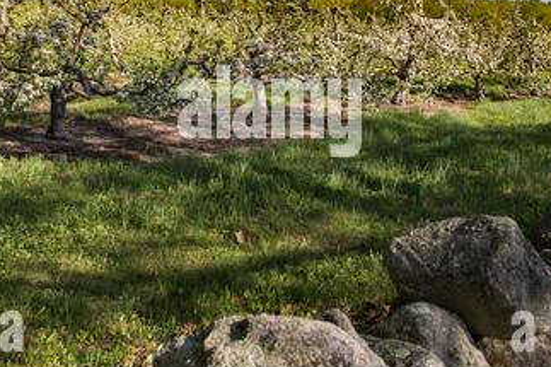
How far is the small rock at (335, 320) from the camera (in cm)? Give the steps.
Endpoints: (316, 314), (359, 335)
Real size ≈ 33.2 cm
Size in pixels = sqrt((359 - 316)^2 + (335 - 314)^2) = 48 px
Focal length ≈ 550 px
Distance from the camera = focal length * real size / size in pixels = 550 * 33.2 / 48 = 380.4 cm
